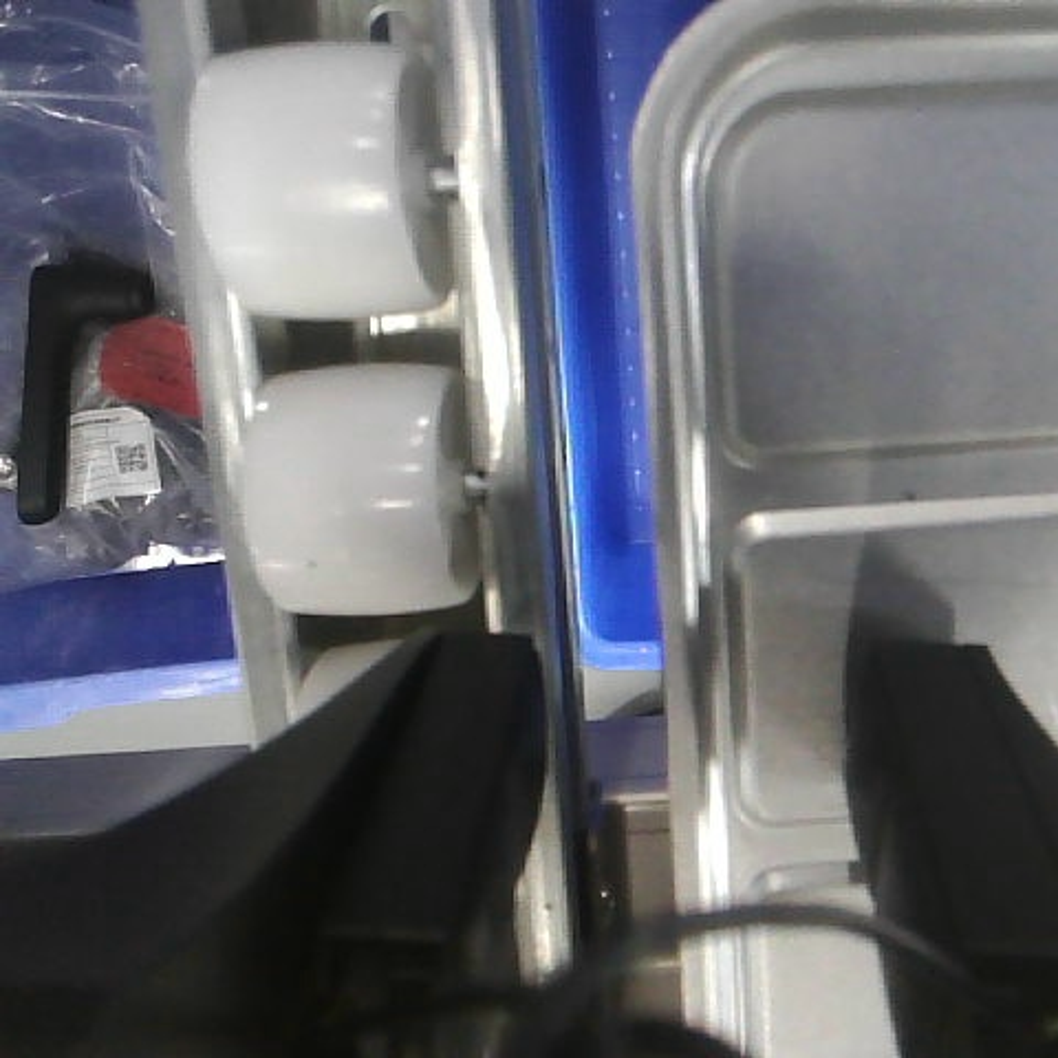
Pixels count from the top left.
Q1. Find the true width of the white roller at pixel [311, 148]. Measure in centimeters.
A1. 2.6 cm

